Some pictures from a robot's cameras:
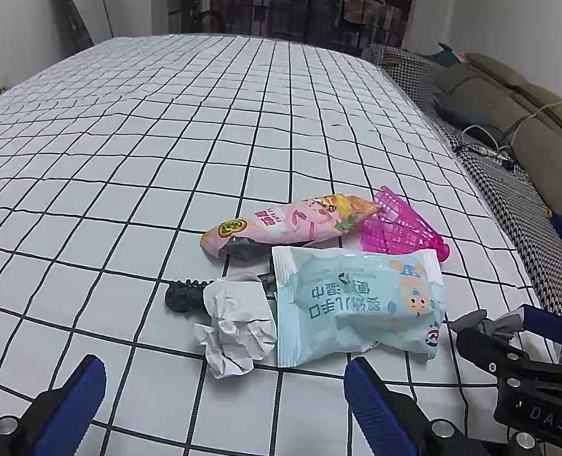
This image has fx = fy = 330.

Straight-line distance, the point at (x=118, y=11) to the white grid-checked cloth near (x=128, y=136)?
84.9 inches
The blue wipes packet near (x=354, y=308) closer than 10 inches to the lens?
Yep
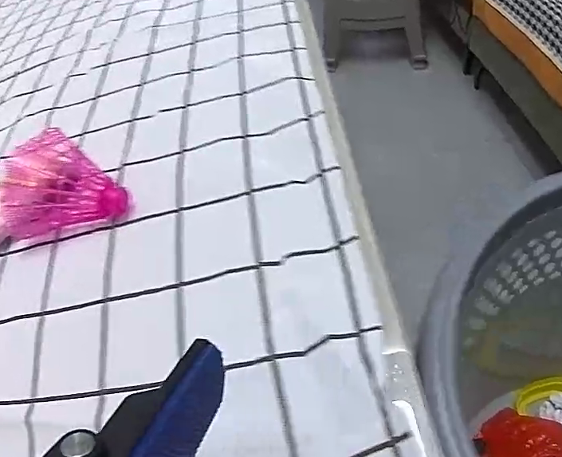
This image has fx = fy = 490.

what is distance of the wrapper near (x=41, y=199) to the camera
9.4 inches
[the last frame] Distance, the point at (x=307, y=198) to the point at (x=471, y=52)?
57.9 inches
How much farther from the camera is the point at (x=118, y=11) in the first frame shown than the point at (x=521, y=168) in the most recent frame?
19.8 inches
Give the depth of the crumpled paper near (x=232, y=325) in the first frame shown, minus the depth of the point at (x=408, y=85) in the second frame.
-54.2 inches
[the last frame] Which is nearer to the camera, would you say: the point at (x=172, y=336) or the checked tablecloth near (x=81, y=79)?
The point at (x=172, y=336)
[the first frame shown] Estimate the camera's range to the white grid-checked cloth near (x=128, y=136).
12.5 inches
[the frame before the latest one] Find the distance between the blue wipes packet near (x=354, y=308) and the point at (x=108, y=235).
6.7 inches
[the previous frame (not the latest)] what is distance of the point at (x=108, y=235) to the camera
8.2 inches
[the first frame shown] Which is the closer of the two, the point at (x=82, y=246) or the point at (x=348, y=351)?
The point at (x=348, y=351)
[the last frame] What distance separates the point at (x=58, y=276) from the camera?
9.4 inches
